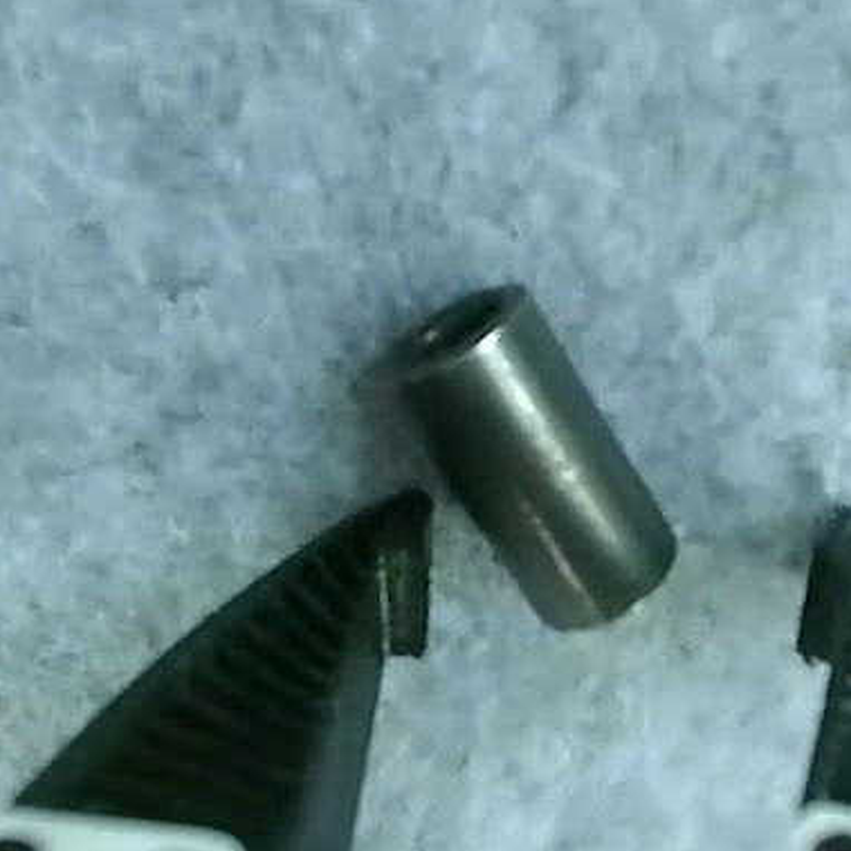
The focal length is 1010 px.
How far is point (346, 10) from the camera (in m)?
0.099
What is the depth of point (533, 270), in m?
0.108
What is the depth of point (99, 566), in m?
0.121
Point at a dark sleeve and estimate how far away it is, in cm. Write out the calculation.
Location: (540, 454)
Edge pixels: (440, 309), (623, 612)
Size in the image = sqrt((623 - 440)^2 + (612 - 309)^2) = 354 px
True size: about 3.7 cm
Distance = focal length * true size / size in the image = 1010 * 3.7 / 354 = 10.6 cm
